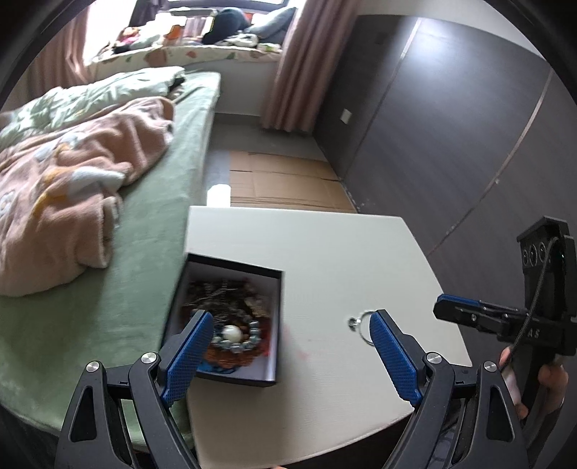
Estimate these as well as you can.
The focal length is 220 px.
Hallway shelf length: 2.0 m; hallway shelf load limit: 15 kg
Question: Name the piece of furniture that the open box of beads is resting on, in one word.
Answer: Table

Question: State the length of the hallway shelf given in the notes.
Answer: 2.0 m

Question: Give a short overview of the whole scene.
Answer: The view is of a bedroom, with a white table in front of the gripper and an open box of beads and jewelry on it. A bed with a green cover and a pink blanket is on the left, and dark panelled doors are on the right. At the back are a bright window, a pinkish curtain and a ledge piled with cloth items.

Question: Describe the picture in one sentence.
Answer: A black and blue gripper reaches over a white table holding an open box of jewelry, with a bed on the left and dark cabinet doors on the right.

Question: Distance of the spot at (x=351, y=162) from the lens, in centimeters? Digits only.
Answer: 121.2

